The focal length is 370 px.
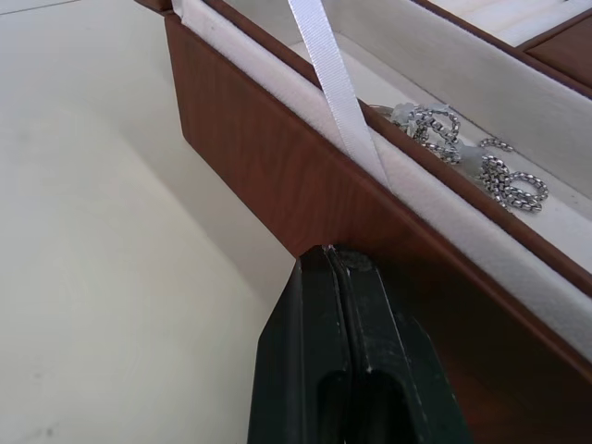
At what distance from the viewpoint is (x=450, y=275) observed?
69 mm

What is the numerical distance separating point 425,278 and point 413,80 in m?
0.09

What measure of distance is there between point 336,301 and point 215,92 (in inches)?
2.87

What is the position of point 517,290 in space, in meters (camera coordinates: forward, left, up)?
(0.063, -0.039, -0.012)

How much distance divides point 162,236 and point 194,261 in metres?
0.01

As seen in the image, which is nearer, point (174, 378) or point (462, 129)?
point (174, 378)

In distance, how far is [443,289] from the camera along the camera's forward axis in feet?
0.24

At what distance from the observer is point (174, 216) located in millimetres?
127

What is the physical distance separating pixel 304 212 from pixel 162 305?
0.05 metres

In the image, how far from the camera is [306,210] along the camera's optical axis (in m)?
0.10

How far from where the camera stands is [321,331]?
2.43 inches

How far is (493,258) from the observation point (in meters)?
0.06

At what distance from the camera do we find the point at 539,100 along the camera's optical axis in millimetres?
104

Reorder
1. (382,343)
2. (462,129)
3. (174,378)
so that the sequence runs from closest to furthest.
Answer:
1. (382,343)
2. (174,378)
3. (462,129)

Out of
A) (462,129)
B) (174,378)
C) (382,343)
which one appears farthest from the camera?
(462,129)

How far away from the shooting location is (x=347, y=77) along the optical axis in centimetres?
7.0

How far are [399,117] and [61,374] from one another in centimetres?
12.3

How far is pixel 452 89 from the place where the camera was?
0.12 m

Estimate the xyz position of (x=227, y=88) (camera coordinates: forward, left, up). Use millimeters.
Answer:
(101, 20, 37)

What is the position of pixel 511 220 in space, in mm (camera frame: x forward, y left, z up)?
(63, -37, 0)

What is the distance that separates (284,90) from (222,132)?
3.7cm

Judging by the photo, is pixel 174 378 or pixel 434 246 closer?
pixel 434 246

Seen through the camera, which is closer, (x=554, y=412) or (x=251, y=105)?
(x=554, y=412)
